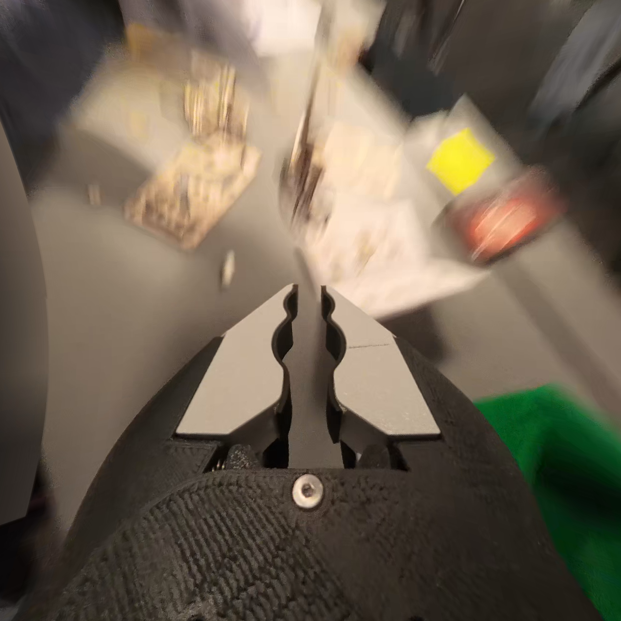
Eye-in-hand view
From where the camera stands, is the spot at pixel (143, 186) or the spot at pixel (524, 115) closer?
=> The spot at pixel (143, 186)
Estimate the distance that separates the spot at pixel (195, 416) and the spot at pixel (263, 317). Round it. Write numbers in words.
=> Five centimetres
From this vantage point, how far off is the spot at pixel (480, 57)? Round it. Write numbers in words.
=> Two hundred two centimetres
